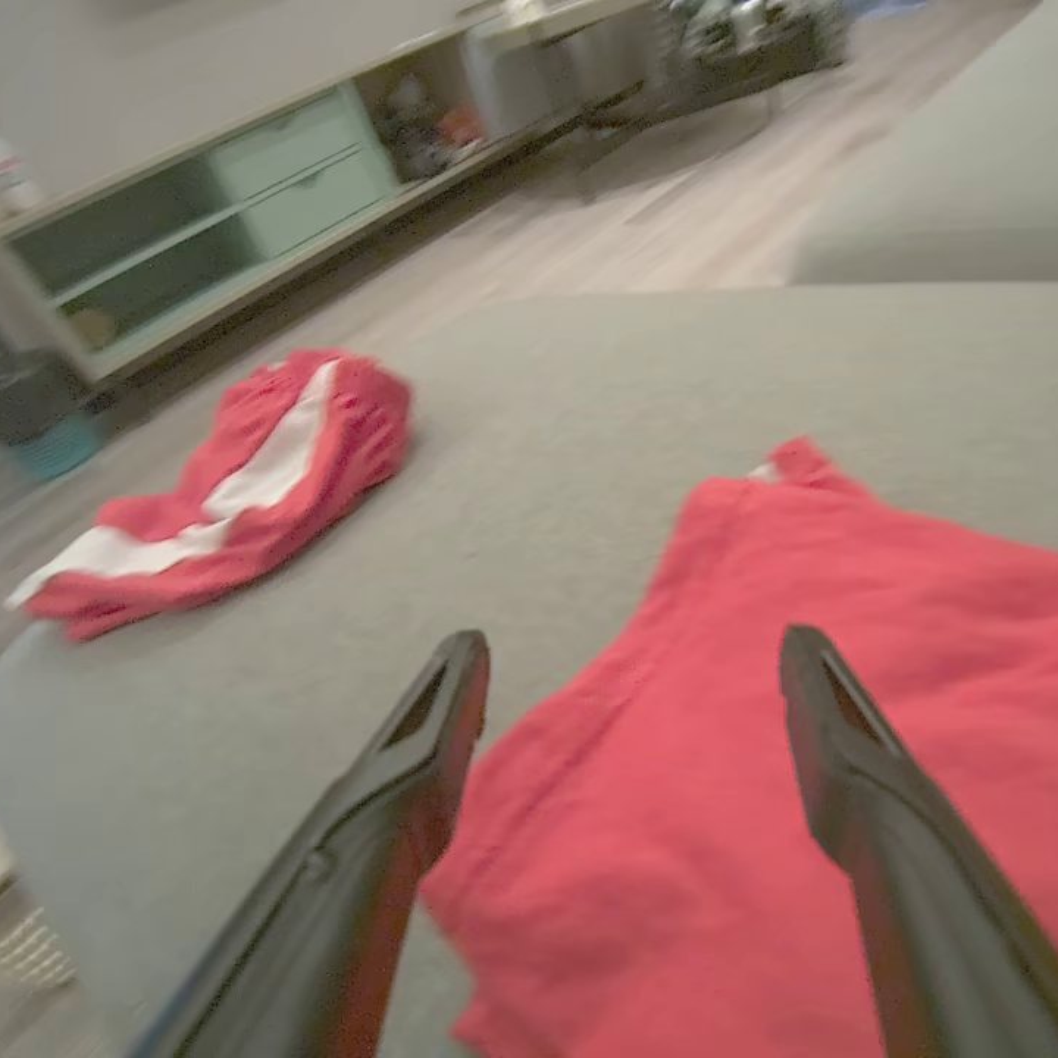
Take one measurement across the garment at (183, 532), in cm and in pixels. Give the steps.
Physical size ≈ 22.6 cm
Edge pixels: (66, 627), (385, 372)
Apparent size = √((385 - 66)² + (627 - 372)²) = 408 px
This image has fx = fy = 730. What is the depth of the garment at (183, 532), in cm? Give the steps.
Depth = focal length × physical size / apparent size = 730 × 22.6 / 408 = 40.4 cm
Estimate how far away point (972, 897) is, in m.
0.063
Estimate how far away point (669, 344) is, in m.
0.423
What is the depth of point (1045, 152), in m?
0.549
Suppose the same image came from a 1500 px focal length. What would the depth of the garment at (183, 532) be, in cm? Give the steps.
Depth = focal length × physical size / apparent size = 1500 × 22.6 / 408 = 83.1 cm
